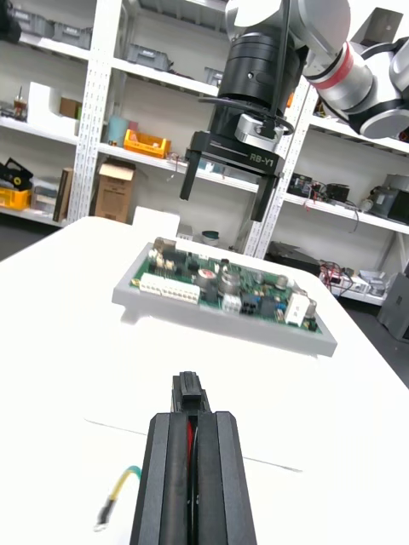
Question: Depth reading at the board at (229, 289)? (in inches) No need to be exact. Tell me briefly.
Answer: Estimated at 12 in.

